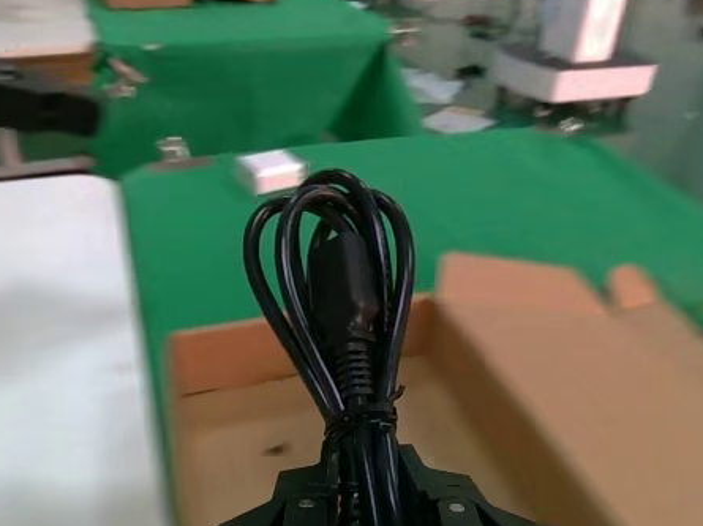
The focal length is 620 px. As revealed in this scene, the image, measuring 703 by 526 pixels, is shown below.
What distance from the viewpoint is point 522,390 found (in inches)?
13.98

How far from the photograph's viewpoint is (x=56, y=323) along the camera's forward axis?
0.456 m

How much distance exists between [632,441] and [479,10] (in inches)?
222.84

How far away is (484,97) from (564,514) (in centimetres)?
328.1

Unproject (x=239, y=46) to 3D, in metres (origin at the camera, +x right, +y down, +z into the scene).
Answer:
(-0.208, -0.401, 1.123)

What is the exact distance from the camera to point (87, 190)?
63.7 cm

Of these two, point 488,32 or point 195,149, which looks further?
point 488,32

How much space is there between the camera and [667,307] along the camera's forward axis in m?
0.517

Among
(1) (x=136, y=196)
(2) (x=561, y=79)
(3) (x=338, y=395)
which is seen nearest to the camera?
(3) (x=338, y=395)

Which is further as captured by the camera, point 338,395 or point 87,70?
point 87,70

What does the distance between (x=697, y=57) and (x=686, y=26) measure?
1.099 meters

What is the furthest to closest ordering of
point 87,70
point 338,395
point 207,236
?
point 87,70
point 207,236
point 338,395

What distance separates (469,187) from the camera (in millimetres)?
695

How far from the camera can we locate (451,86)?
3496 millimetres

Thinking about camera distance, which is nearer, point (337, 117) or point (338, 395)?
point (338, 395)

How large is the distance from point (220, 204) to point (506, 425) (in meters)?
0.372

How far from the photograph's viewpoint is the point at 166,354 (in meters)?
0.371

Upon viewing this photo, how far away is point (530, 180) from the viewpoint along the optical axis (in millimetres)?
719

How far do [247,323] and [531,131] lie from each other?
1.980 feet

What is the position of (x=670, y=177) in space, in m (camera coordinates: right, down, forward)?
(1.379, -0.370, 2.680)

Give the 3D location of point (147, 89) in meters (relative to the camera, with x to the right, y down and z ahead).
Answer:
(-0.370, -0.316, 1.099)

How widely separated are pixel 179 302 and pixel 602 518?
12.95 inches

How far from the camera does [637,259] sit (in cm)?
58.7
